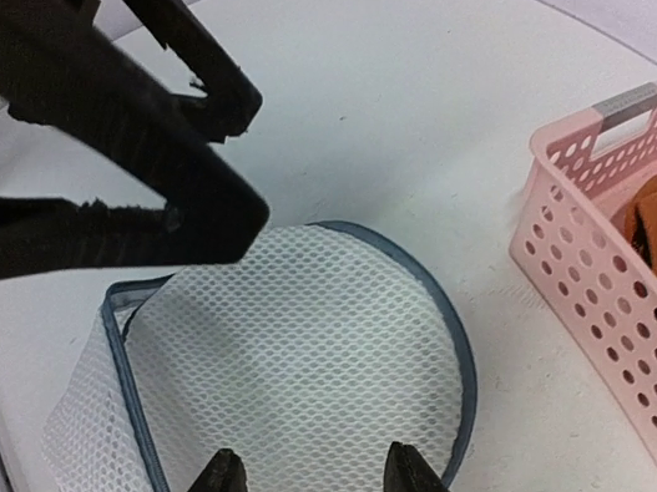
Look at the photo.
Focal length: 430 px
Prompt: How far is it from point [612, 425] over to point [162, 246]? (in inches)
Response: 9.1 in.

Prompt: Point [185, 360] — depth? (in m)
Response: 0.181 m.

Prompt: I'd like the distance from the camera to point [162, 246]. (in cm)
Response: 7.0 cm.

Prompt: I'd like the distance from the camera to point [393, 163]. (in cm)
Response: 29.2 cm.

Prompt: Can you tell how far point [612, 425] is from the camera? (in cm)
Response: 18.0 cm.

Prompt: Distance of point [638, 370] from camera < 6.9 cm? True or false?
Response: False.

